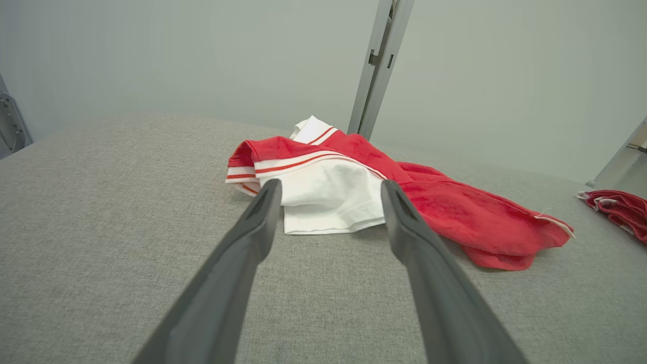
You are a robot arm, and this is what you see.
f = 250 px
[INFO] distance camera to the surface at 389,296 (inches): 8.0
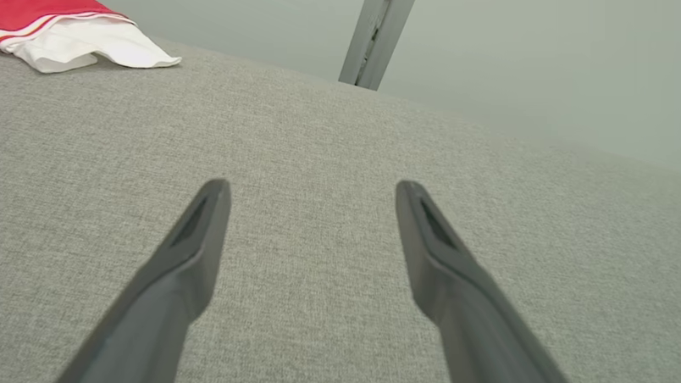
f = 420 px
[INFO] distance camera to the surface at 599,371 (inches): 9.2
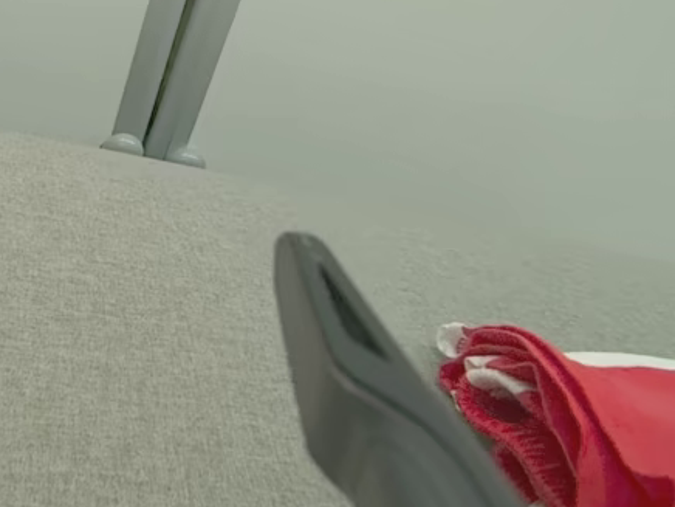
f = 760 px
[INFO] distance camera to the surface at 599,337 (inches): 16.7
